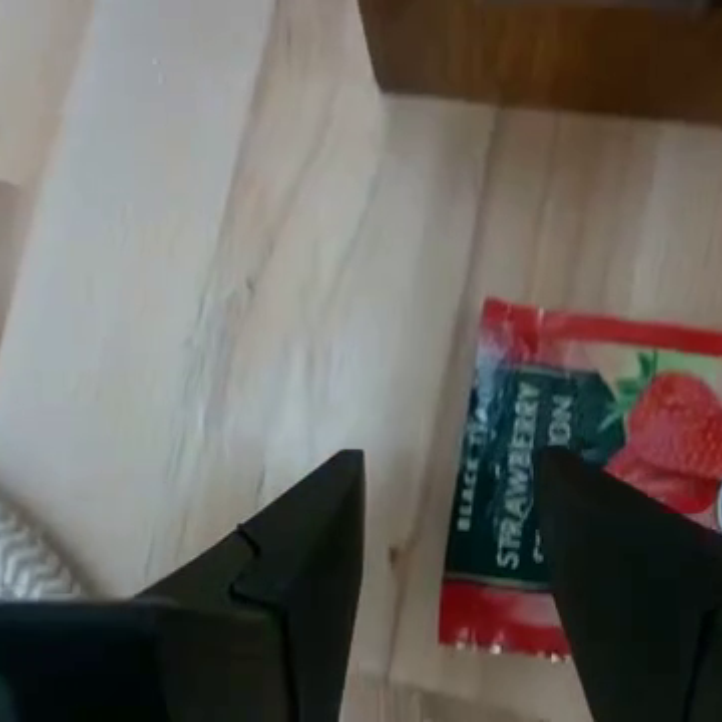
Moving sideways, through which edge could the red-orange strawberry tea sachet @ (718, 418) leave the frame after the shorter trip: right or left?
=> Right.
Which side of the red-orange strawberry tea sachet @ (718, 418) do I put my fingers on to slide it farther from the gripper, left or right, in the camera view?
=> Left.
